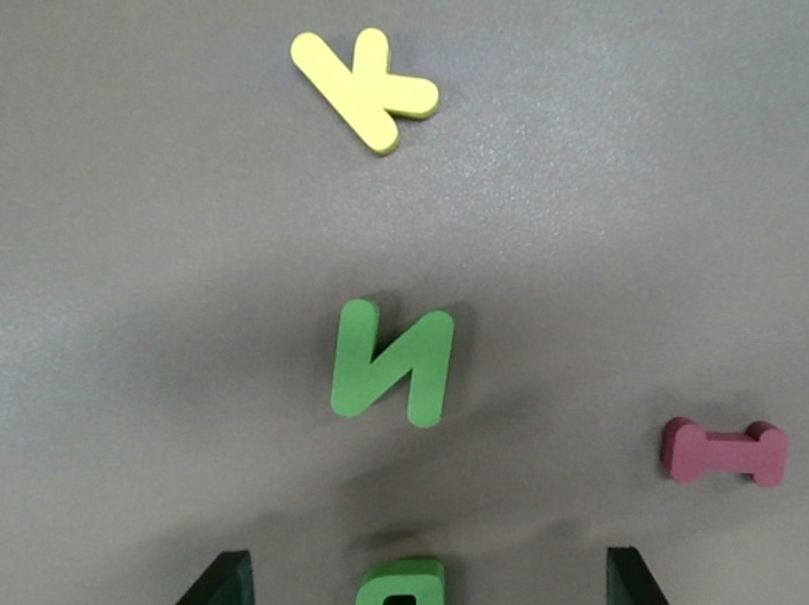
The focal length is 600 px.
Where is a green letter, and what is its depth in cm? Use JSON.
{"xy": [421, 352], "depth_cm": 15.7}
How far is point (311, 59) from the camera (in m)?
0.145
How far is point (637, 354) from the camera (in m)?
0.166
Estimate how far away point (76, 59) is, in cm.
15.0
